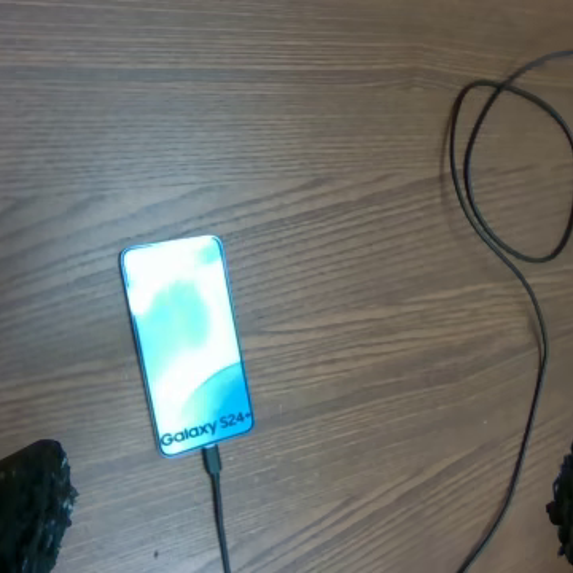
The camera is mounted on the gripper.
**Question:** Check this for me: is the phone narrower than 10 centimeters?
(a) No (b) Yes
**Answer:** (b) Yes

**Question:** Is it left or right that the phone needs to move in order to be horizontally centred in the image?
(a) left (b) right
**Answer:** (b) right

